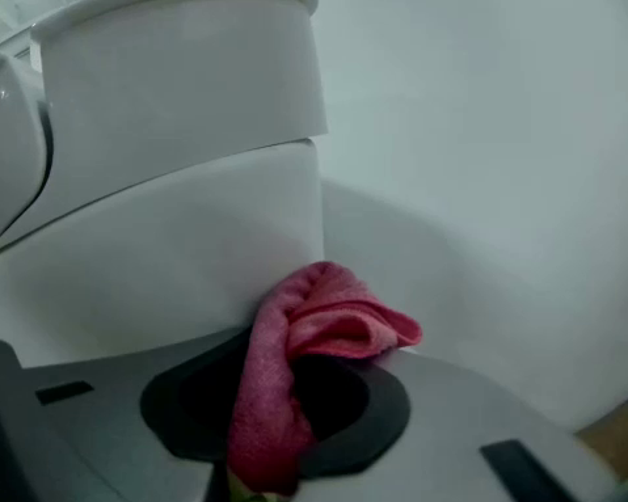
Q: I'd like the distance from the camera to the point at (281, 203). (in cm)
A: I'd estimate 8cm.
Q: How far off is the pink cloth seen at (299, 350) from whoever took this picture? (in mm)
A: Its depth is about 86mm.
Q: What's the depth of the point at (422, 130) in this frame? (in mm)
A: Maybe 166mm.
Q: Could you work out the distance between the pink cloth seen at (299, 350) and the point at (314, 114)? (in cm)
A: roughly 11cm
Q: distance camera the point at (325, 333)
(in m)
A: The depth is 0.09m.
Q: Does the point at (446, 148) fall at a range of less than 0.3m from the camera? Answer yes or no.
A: Yes.
